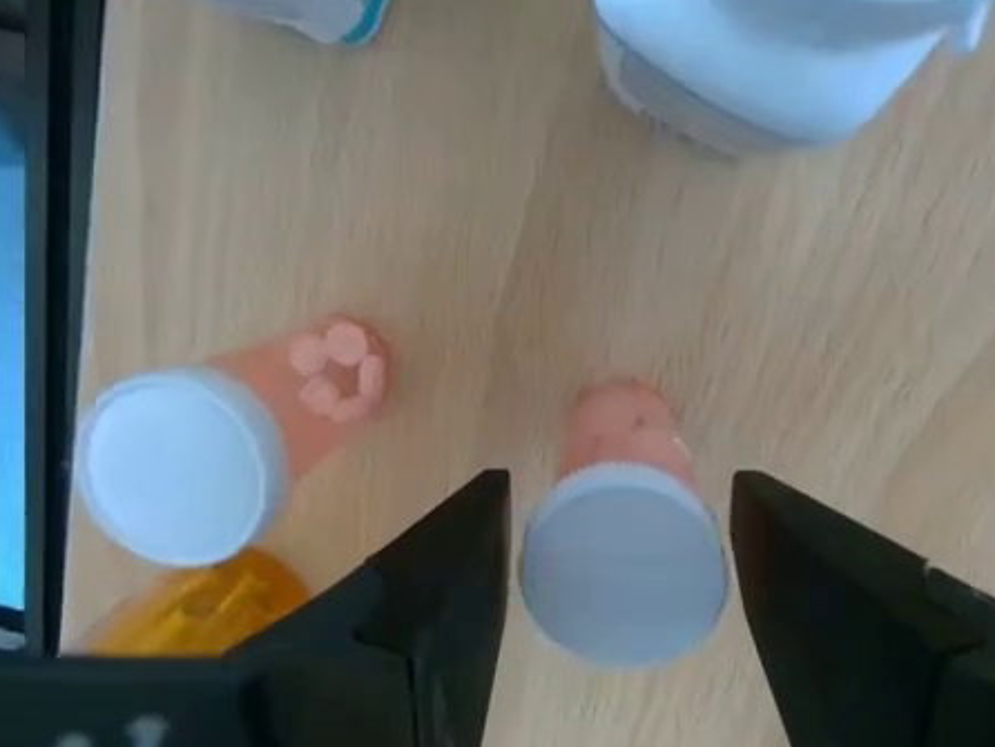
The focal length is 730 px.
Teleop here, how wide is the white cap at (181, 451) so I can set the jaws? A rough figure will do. It measures about 3 cm.
